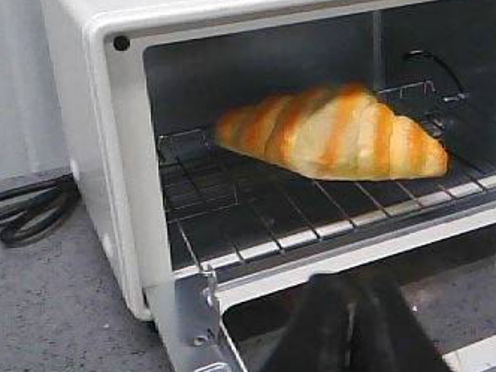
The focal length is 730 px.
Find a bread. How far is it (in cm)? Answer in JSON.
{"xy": [324, 132], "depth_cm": 44.9}
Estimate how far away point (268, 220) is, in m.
0.493
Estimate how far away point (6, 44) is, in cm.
62.3
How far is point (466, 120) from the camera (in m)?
0.586
